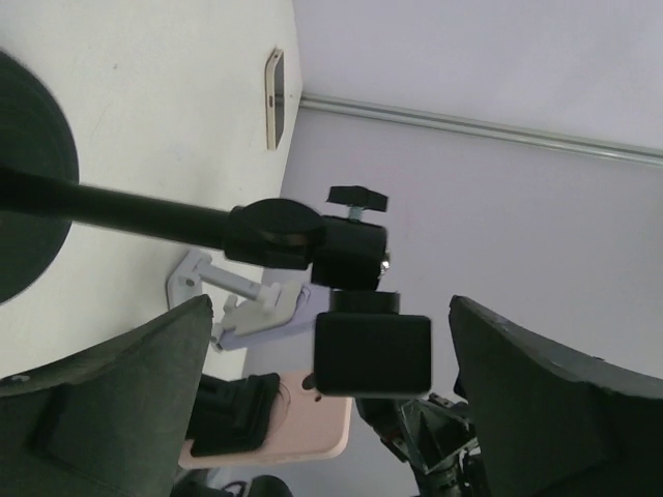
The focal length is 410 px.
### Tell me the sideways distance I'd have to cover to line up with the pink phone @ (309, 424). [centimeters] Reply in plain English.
The lateral offset of the pink phone @ (309, 424) from the gripper fingertips is 1.7cm left.

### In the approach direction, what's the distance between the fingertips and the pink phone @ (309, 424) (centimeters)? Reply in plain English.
Depth-wise, along the approach, the pink phone @ (309, 424) lies in front of the fingers by 1.2cm.

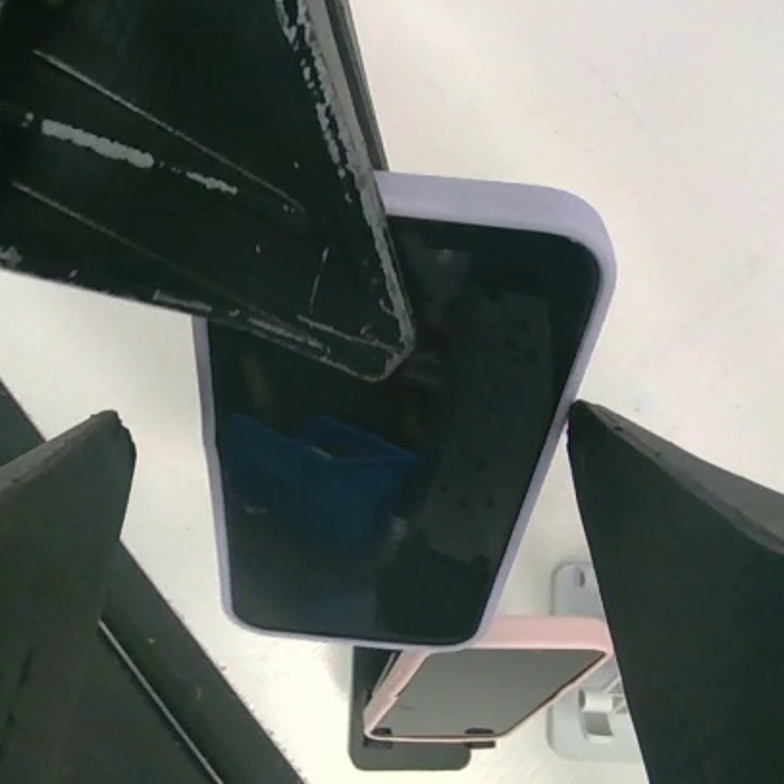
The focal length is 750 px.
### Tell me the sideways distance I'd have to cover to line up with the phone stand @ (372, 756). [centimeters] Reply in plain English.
The lateral offset of the phone stand @ (372, 756) from the gripper fingertips is 1.1cm right.

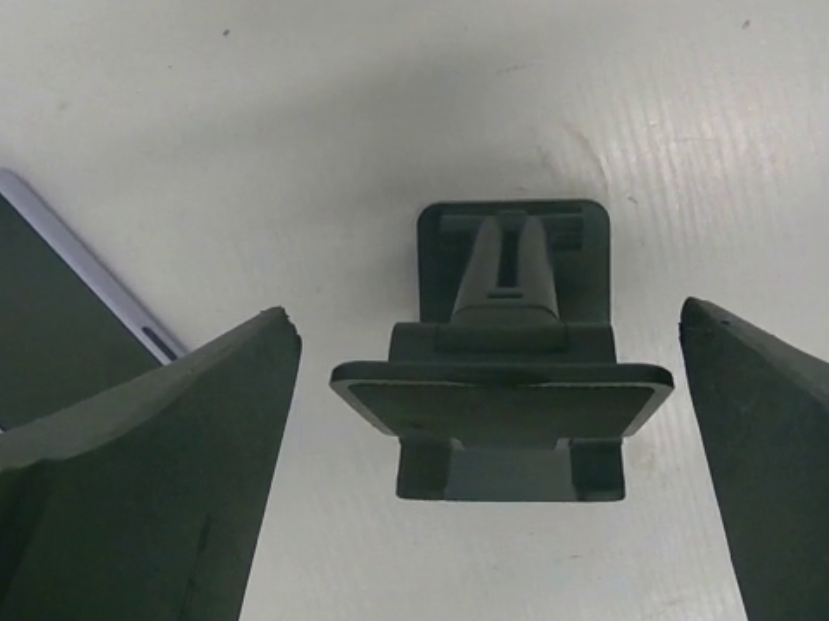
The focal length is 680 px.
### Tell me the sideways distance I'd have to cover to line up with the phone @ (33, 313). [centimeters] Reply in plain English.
The lateral offset of the phone @ (33, 313) from the gripper fingertips is 17.3cm left.

